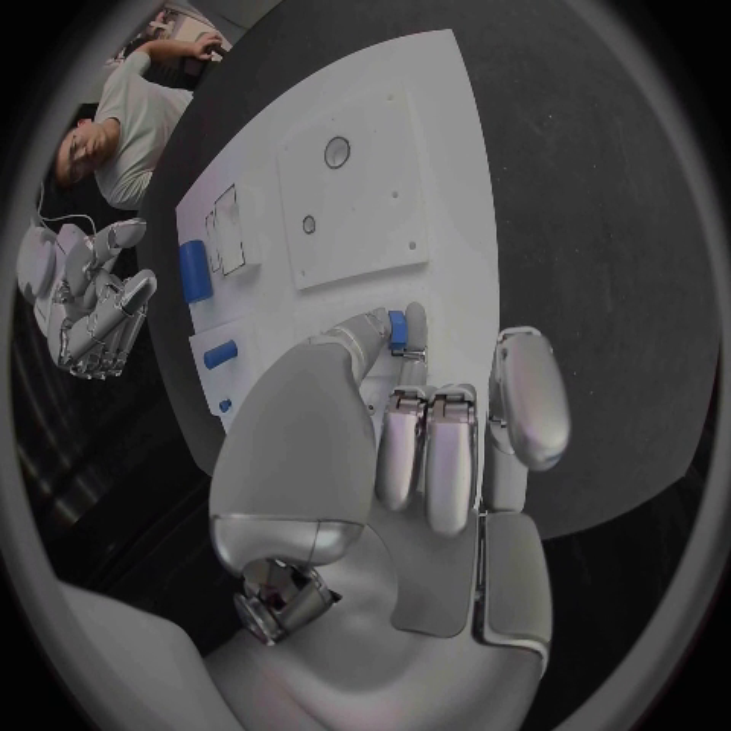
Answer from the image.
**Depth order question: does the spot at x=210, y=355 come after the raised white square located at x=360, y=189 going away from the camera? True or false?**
True.

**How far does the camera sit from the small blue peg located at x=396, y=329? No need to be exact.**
Around 13 cm.

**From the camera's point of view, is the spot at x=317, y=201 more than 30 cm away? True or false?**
False.

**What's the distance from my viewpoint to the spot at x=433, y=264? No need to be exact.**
Depth: 13 cm.

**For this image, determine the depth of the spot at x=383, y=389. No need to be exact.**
I'd say 17 cm.

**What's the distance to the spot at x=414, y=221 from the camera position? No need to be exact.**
Roughly 12 cm.

